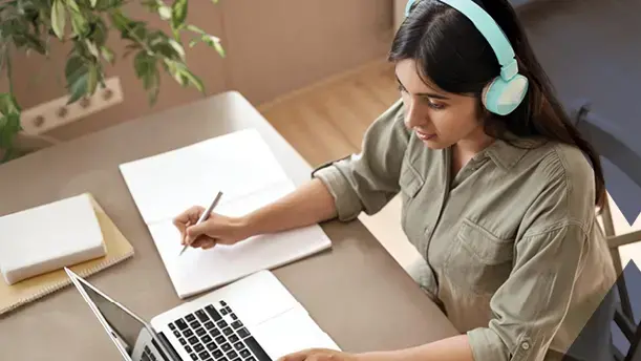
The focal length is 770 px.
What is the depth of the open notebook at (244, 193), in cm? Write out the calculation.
Edge pixels: (149, 233), (295, 183)
Physical span: about 26.2 cm
Span in the image = sqrt((295 - 149)^2 + (233 - 183)^2) = 154 px
Distance from the camera = focal length * physical span / span in the image = 770 * 26.2 / 154 = 131.0 cm
